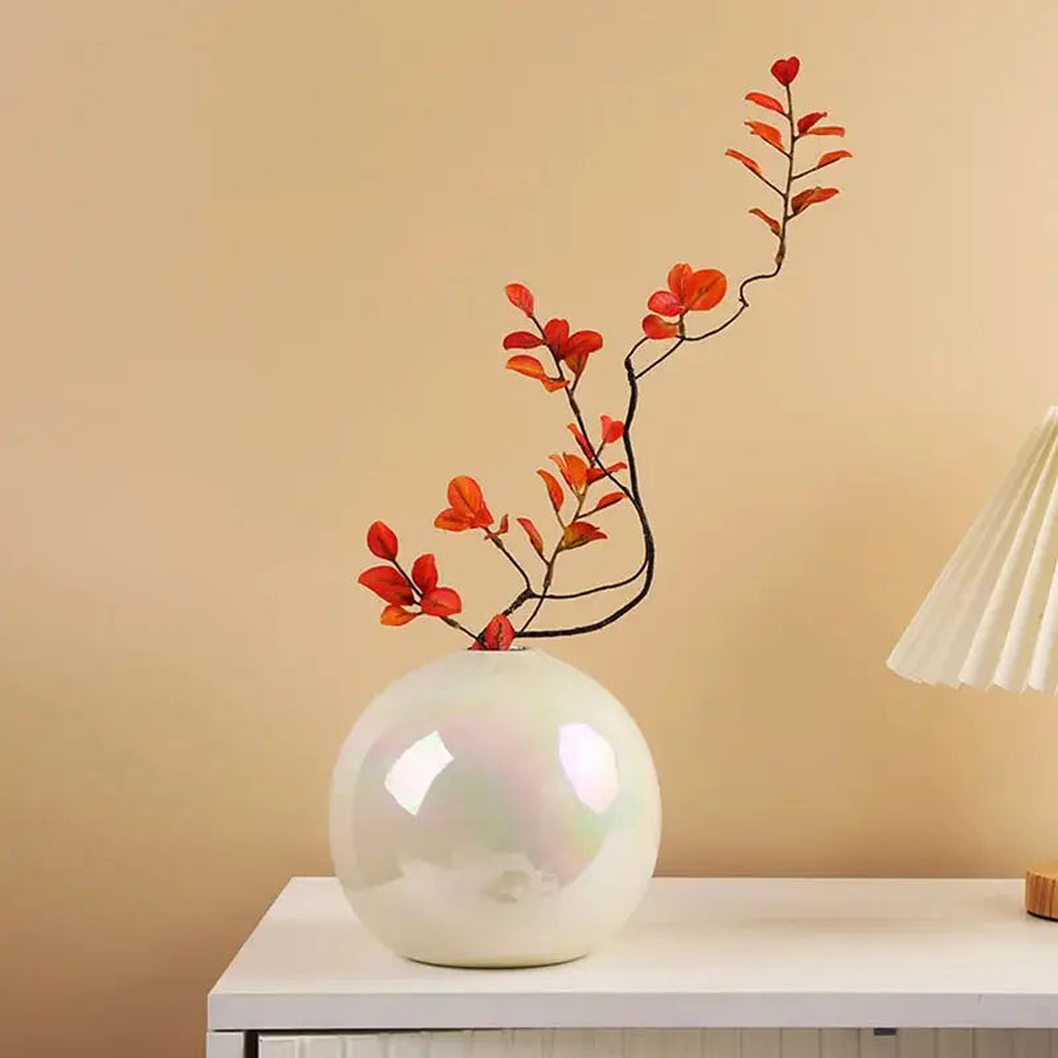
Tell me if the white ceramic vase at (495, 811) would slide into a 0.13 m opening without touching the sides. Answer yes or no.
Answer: no
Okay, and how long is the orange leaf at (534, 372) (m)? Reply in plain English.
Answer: Somewhere around 0.04 m.
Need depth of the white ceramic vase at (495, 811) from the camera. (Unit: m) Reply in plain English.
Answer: Depth: 1.29 m.
